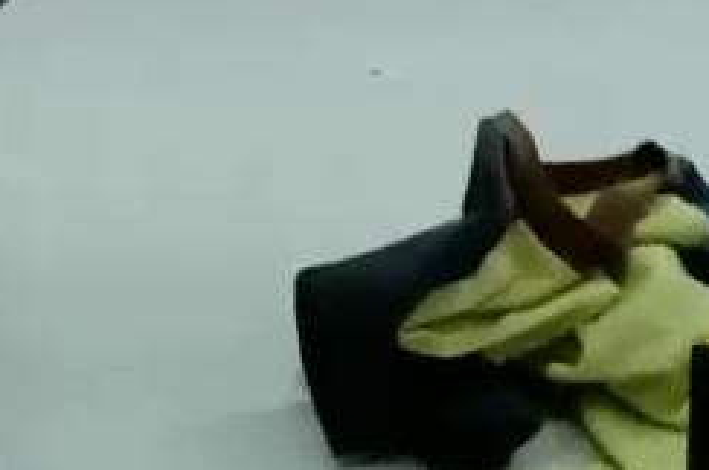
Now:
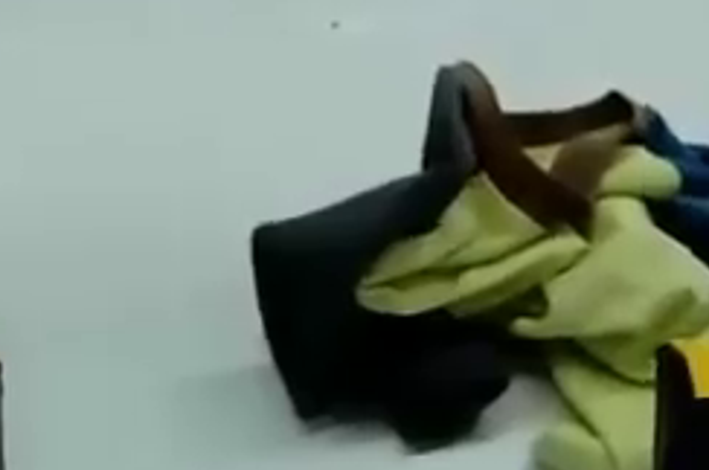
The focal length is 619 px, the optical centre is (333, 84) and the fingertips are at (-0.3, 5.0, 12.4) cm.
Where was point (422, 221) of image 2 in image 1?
[462, 267]
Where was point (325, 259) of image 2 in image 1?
[367, 301]
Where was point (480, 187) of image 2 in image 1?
[519, 234]
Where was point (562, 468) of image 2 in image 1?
out of view
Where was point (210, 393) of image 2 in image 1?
[244, 431]
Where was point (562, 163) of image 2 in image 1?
[597, 212]
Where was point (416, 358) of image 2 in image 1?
[452, 400]
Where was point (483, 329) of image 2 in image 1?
[518, 373]
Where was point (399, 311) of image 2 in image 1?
[438, 354]
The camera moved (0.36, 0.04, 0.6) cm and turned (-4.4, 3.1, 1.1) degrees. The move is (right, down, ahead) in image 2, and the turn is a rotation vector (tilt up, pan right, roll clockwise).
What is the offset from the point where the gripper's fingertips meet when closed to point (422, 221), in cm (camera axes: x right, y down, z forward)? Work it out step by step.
Same point in image 1: (462, 267)
Lens distortion: small
Without the rotation = (462, 267) rotated by (4.4, -3.1, -1.1) degrees = (428, 213)
Disparity in y = 213 − 221 = -8 px, too small to triangulate
Estimated depth ≈ 20.0 cm
Right of the camera ≈ 3.0 cm
Down from the camera ≈ 4.6 cm
Offset = (right, down, depth) − fingertips = (3.0, 4.6, 20.0) − (-0.3, 5.0, 12.4) = (3.3, -0.4, 7.6) cm
If I closed now, would that point be between the fingertips? no
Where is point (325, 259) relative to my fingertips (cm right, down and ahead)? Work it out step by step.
Same point in image 1: (367, 301)
Lens distortion: too large to triangulate
Estimated depth ≈ 19.2 cm
Right of the camera ≈ -0.3 cm
Down from the camera ≈ 5.6 cm
Offset = (right, down, depth) − fingertips = (-0.3, 5.6, 19.2) − (-0.3, 5.0, 12.4) = (0.0, 0.6, 6.8) cm
If I closed now, would that point be between the fingertips? no
